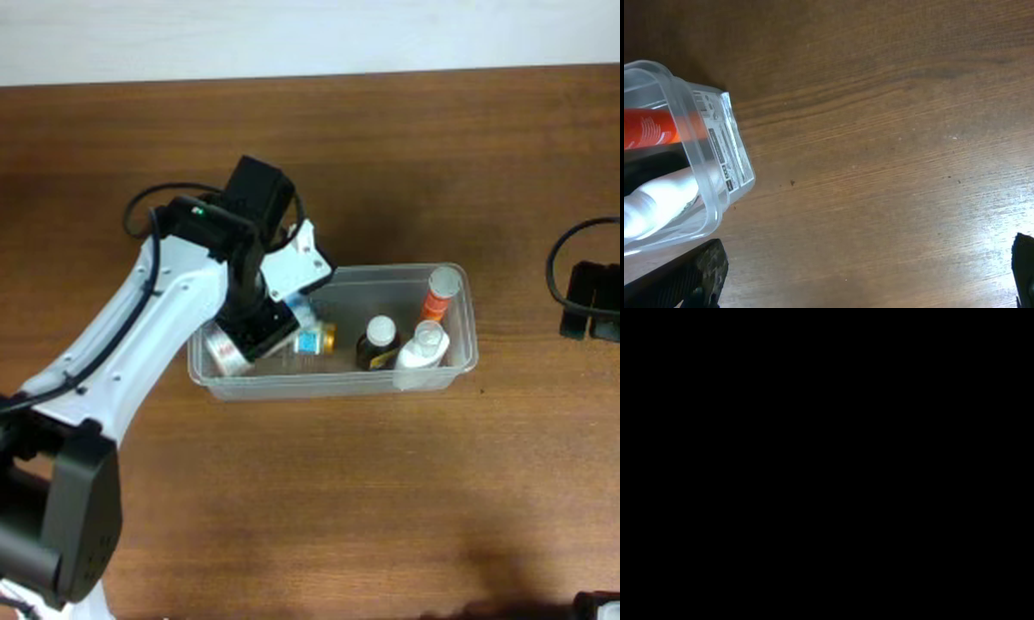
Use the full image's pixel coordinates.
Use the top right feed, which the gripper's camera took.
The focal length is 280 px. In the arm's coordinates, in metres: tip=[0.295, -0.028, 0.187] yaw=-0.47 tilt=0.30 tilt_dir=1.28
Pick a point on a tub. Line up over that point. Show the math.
Tub: at (716, 145)
Spot straight below the gripper: (869, 161)
Gap right in the picture ≈ -0.128 m
Gap up in the picture ≈ 0.020 m
Picture right, in the arm's axes = (cos(yaw), sin(yaw)) = (cos(-0.47), sin(-0.47)) = (0.892, -0.453)
Picture up, in the arm's axes = (-sin(yaw), cos(yaw)) = (0.453, 0.892)
Move = gap right · picture right + gap up · picture up = -0.128 · (0.892, -0.453) + 0.020 · (0.453, 0.892) = (-0.105, 0.076) m
Goal = tip + move = (0.295, -0.028) + (-0.105, 0.076) = (0.190, 0.048) m
Length of the move = √((-0.105)² + 0.076²) = 0.130 m
Lined up before moving (within 0.02 m)? 0.130 ≥ 0.02, so no
